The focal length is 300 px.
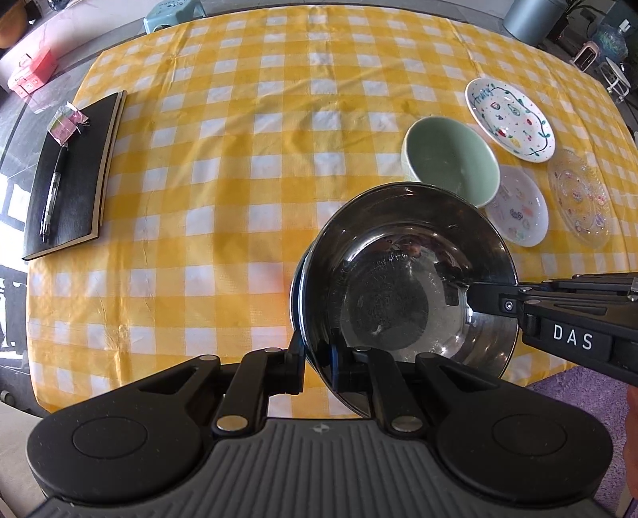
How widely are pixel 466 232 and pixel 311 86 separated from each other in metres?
0.26

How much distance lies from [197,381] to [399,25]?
20.90 inches

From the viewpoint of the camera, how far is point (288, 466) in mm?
49

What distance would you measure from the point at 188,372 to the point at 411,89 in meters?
0.38

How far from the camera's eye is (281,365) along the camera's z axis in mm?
103

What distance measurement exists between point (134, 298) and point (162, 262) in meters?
0.05

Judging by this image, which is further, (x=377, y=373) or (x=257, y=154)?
(x=257, y=154)

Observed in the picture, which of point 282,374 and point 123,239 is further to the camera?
point 123,239

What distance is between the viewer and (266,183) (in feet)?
0.93

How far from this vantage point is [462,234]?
169mm

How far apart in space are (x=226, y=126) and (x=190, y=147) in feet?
0.15

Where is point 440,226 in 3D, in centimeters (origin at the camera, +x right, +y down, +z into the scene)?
(7.5, -2.5, 17.2)

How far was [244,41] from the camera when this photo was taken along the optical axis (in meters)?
0.33

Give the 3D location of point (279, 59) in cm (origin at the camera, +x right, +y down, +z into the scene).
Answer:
(-5.4, -27.3, 32.3)

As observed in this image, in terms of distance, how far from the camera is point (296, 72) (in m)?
0.32

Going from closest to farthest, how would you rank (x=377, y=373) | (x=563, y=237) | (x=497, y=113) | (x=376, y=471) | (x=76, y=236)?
1. (x=376, y=471)
2. (x=377, y=373)
3. (x=76, y=236)
4. (x=563, y=237)
5. (x=497, y=113)

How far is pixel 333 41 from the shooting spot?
0.33 meters

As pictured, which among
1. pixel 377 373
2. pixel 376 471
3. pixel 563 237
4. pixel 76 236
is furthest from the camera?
pixel 563 237

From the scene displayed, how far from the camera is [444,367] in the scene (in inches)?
3.43

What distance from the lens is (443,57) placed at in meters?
0.34

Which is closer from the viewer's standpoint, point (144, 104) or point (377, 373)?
point (377, 373)

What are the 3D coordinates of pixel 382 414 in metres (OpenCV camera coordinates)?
(0.015, 0.036, 0.064)

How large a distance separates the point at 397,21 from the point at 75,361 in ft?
2.17
